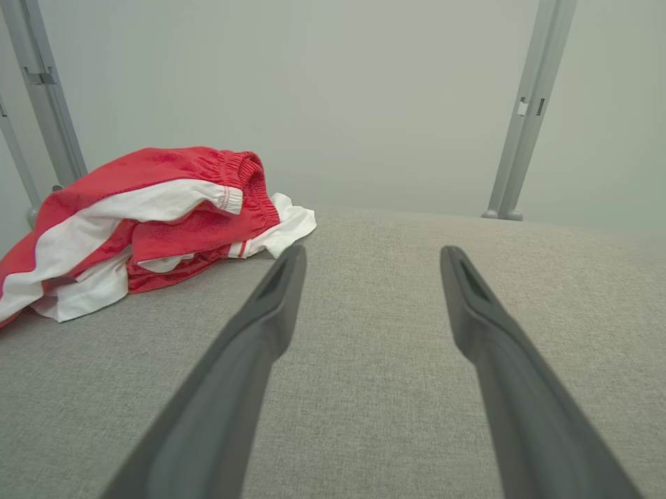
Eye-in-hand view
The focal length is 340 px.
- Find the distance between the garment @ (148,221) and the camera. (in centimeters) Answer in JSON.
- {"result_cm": 27.4}
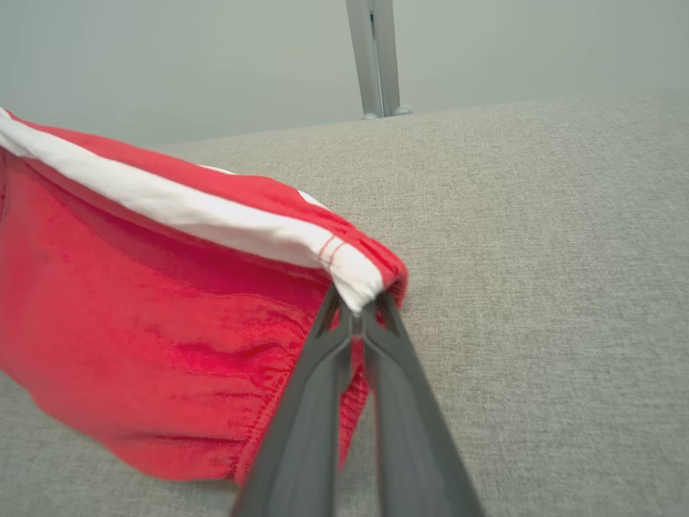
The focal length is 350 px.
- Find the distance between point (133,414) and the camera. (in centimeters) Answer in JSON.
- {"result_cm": 14.8}
